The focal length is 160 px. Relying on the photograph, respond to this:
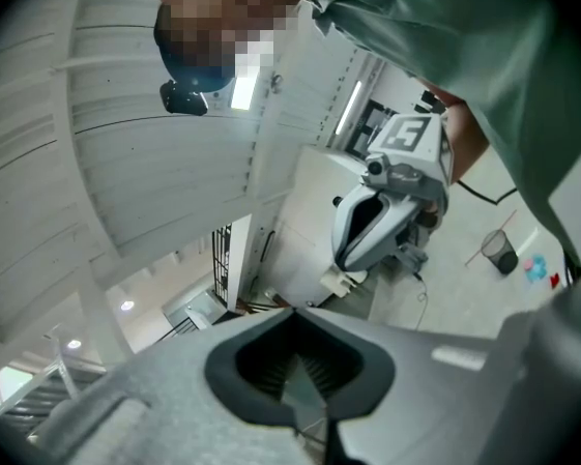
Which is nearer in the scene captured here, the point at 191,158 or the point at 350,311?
the point at 191,158

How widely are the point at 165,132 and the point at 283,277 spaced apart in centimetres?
540.0

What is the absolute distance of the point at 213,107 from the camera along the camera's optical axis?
138.6 cm

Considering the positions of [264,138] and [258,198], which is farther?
[258,198]

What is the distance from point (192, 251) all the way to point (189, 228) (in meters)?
6.455

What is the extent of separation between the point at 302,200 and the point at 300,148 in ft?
4.288

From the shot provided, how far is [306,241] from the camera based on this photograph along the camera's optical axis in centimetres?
455.4

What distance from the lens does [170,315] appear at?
6118mm

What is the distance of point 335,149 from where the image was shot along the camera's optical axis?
15.303 ft

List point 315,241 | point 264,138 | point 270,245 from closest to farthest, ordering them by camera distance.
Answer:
point 264,138, point 315,241, point 270,245

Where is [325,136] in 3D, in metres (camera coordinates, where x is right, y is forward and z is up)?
(0.995, 3.901, 2.695)

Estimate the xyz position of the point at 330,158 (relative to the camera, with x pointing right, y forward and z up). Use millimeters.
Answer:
(917, 3275, 1662)

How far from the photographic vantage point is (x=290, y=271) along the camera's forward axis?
17.773 ft

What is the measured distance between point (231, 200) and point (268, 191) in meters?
0.927

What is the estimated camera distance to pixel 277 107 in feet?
6.632

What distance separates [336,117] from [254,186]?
309.6 cm

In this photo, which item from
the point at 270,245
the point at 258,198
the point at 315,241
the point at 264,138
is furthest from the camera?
the point at 270,245

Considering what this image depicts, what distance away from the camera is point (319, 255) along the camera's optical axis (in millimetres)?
4504

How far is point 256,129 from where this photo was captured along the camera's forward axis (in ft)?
6.967

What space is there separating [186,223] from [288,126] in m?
2.444

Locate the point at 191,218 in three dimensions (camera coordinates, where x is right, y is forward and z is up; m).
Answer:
(-1.488, 2.080, 0.220)

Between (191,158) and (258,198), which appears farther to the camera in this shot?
(258,198)

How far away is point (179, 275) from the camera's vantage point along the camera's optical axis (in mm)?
6667
